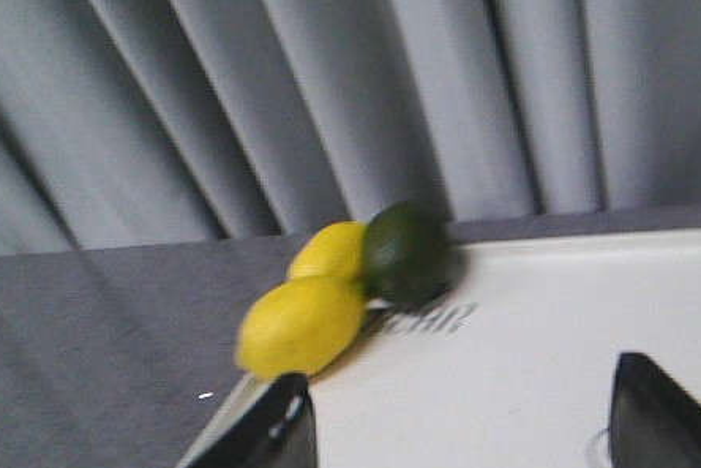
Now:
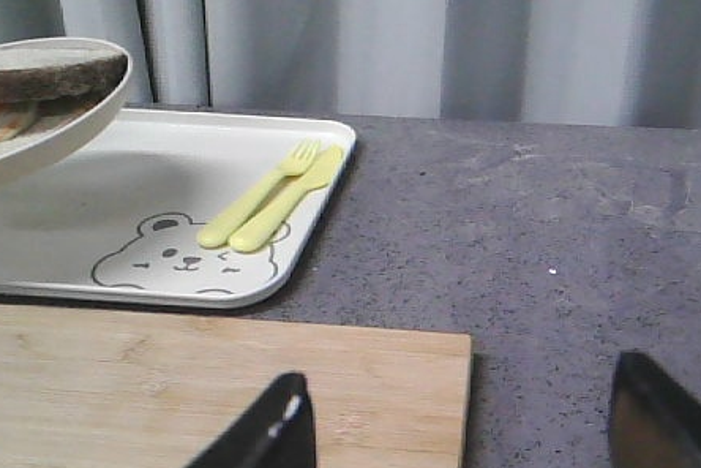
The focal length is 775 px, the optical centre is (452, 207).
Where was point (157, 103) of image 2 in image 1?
[543, 216]
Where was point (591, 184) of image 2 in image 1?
out of view
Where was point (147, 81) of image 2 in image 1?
[526, 189]
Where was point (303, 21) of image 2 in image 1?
out of view
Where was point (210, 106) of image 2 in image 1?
[608, 210]
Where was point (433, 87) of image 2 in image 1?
out of view
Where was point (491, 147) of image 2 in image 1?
out of view
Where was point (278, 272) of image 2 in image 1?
out of view
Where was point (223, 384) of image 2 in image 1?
out of view
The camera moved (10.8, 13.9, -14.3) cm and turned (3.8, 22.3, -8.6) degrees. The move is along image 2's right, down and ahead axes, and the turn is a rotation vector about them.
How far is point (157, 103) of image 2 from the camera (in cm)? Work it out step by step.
Same point in image 1: (543, 216)
Lens distortion: small
Without the rotation = (543, 216) rotated by (-3.8, -22.3, 8.6) degrees = (230, 260)
Parallax in y = 260 - 103 = 157 px
Pixels from centre = 260 - 207 = 53 px
Depth = (focal length * move down - pixels from centre * move ahead) / parallax = (775 * 13.9 - 53 * (-14.3)) / 157 = (10772.5 - (-757.9)) / 157 = 11530.4 / 157 = 73.4 cm
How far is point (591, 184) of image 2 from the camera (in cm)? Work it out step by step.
Same point in image 1: out of view, so can't triangulate
Depth ~ 61.8 cm
